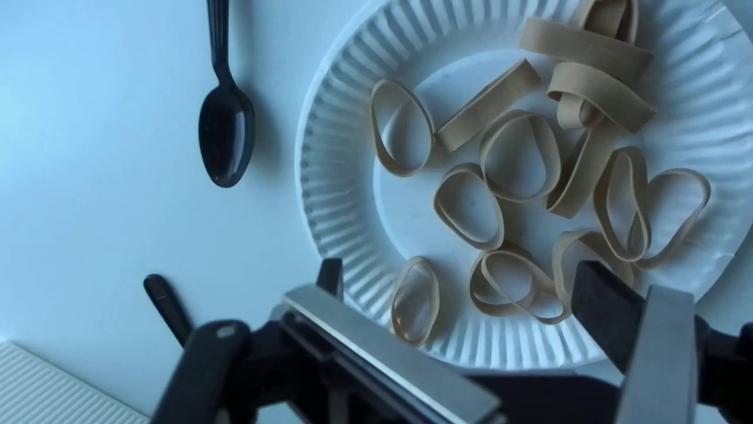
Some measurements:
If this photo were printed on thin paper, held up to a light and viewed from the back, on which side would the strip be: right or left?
Left
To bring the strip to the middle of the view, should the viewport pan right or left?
Right
